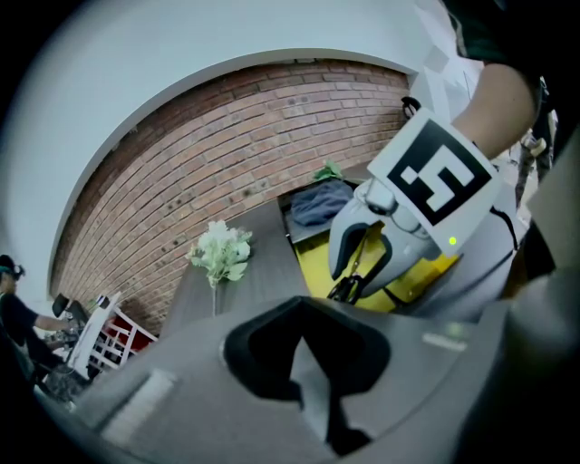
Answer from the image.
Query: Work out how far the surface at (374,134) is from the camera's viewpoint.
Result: The z-distance from the camera to the surface at (374,134) is 0.755 m.
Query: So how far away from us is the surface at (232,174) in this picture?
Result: The camera sees the surface at (232,174) at a depth of 0.627 m.
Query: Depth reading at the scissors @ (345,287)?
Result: Seen from the camera, the scissors @ (345,287) lies at a depth of 0.157 m.
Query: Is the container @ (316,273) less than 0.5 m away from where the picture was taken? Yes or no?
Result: Yes.
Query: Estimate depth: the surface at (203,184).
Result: The distance between the lens and the surface at (203,184) is 0.599 m.
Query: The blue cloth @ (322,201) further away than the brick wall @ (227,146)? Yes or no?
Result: No.
